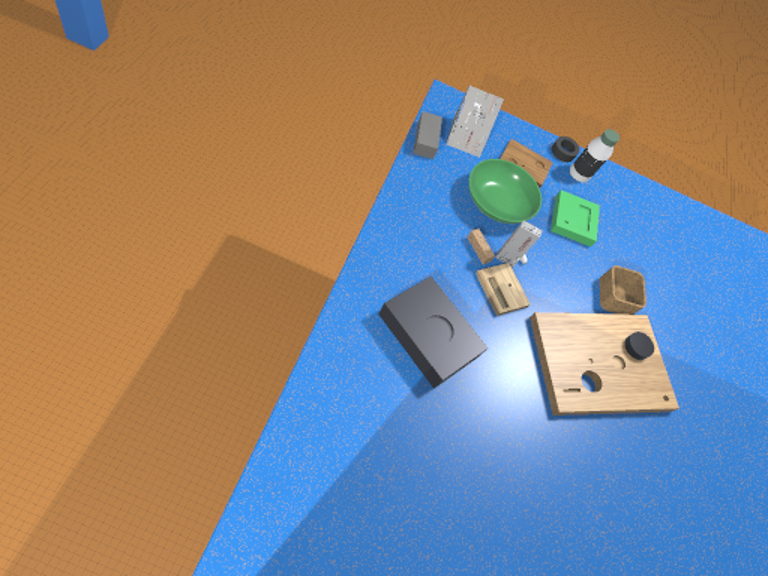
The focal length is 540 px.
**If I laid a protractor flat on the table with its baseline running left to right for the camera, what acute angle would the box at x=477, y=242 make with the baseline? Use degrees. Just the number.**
65

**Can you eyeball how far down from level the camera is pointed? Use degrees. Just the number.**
58

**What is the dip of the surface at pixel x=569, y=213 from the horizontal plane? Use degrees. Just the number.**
1

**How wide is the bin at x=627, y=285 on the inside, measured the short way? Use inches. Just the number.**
2

